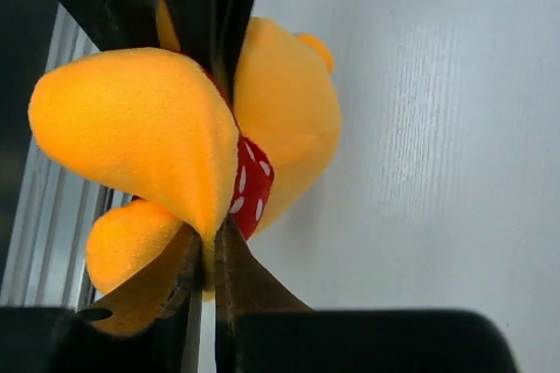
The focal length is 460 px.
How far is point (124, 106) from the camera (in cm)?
12.9
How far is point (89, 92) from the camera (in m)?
0.130
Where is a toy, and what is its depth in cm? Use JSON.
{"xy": [136, 119], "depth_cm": 12.9}
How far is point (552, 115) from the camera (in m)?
0.348
